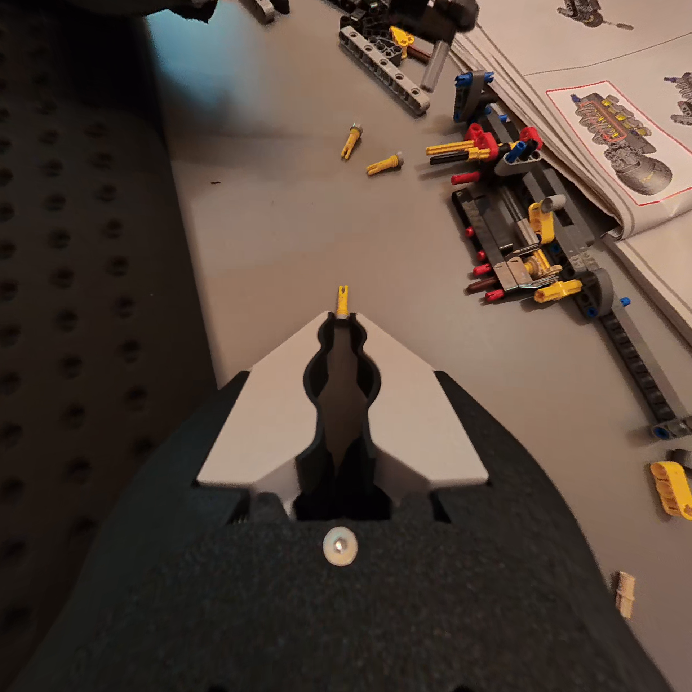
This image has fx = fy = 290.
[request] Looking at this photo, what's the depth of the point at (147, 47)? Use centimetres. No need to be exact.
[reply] 20
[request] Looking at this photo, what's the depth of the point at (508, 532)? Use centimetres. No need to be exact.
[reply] 5
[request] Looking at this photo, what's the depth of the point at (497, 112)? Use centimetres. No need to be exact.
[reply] 20
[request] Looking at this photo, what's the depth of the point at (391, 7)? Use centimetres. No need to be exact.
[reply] 12
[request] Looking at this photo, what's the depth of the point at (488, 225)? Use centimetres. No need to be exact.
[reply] 16
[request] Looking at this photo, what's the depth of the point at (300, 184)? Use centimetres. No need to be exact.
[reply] 18
